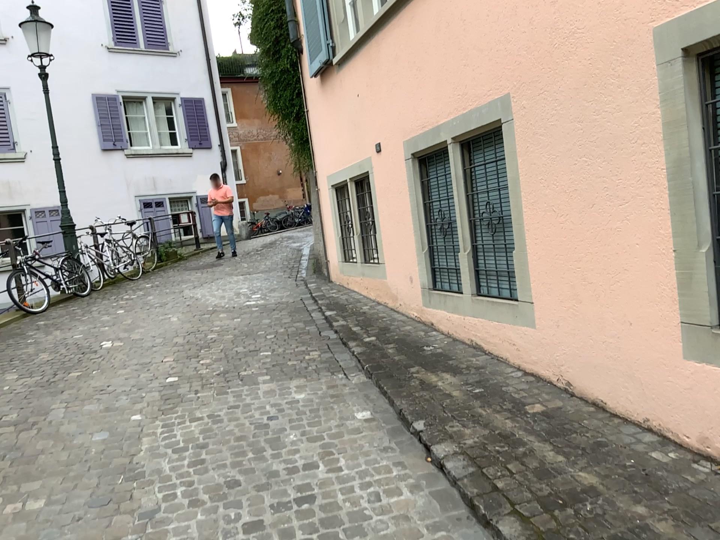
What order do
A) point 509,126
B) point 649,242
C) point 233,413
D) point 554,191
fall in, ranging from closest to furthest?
point 649,242, point 554,191, point 509,126, point 233,413

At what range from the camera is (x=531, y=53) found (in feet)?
10.6

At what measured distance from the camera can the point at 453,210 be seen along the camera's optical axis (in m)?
4.48

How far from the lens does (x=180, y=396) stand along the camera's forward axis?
4219 mm

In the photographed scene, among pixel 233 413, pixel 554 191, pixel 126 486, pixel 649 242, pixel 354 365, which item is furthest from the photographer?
pixel 354 365

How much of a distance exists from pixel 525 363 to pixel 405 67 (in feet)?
8.13

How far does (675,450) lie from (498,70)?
2238 mm

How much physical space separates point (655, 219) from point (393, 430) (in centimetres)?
175

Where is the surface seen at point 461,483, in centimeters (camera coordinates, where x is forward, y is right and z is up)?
(264, 47, -94)

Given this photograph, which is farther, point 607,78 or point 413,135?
point 413,135

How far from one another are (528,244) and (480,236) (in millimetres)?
685

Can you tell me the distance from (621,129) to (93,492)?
120 inches

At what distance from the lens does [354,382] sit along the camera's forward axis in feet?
13.9

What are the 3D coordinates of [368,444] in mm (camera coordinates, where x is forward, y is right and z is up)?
(3230, 79, -937)

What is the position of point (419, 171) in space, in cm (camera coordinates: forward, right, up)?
(497, 54, 82)

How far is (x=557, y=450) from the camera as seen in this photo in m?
2.80

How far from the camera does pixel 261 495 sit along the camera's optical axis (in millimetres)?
2791

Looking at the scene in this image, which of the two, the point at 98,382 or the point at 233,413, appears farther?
the point at 98,382

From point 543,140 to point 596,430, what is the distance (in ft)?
5.01

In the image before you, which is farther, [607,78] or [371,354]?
[371,354]

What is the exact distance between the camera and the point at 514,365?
3941mm

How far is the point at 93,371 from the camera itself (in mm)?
4980

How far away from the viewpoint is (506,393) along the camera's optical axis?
3.52 m
